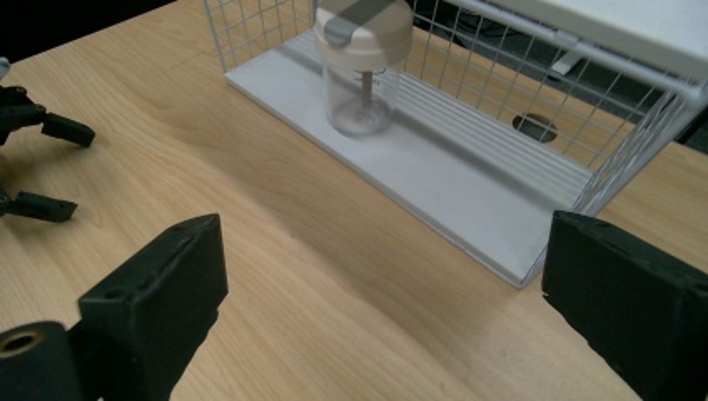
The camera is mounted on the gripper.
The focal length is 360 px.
Question: Can you see whether the surface at (421, 152) or the surface at (354, 27) is farther from the camera?
Answer: It's the surface at (421, 152).

Question: How far off is the surface at (354, 27) from the surface at (653, 172), in inches?
Answer: approx 13.4in

Question: depth check: the surface at (234, 309) vs the surface at (313, 194), which is farther
Answer: My answer is the surface at (313, 194).

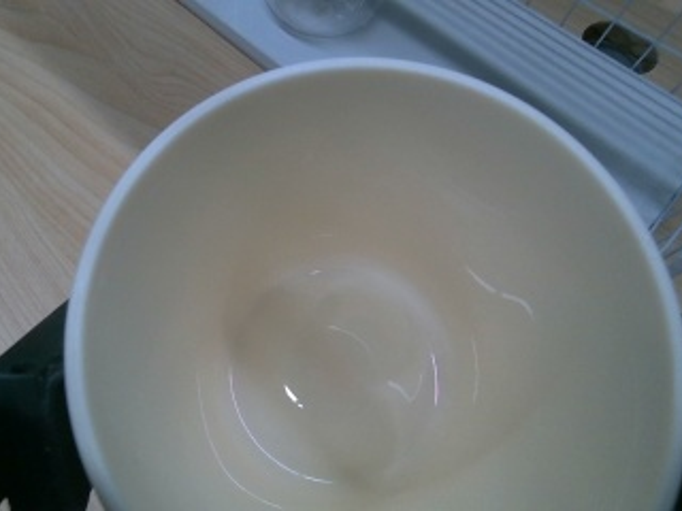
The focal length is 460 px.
Question: Can you see whether the surface at (37, 231) or the surface at (610, 107) is farther from the camera?
Answer: It's the surface at (610, 107).

Question: How far off is the surface at (610, 107) from the surface at (199, 30), in inches?
Answer: approx 9.7in

